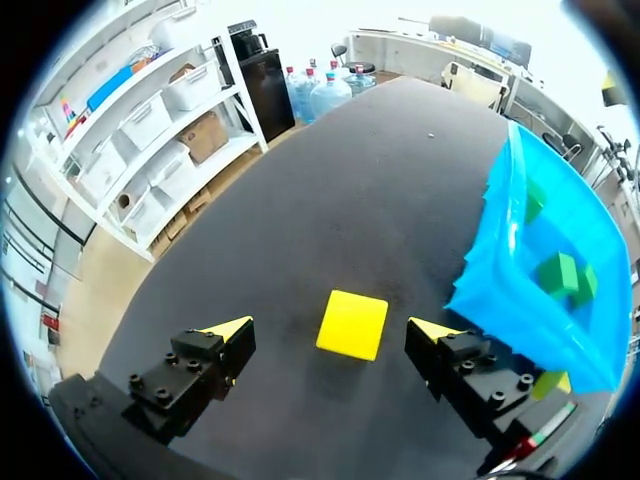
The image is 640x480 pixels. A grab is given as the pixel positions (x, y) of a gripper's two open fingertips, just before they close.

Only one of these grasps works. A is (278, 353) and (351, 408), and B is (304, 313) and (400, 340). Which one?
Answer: B

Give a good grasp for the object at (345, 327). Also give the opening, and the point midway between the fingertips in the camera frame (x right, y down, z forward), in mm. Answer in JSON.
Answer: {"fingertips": [[310, 316], [394, 337]], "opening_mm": 52, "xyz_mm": [13, 50, 117]}

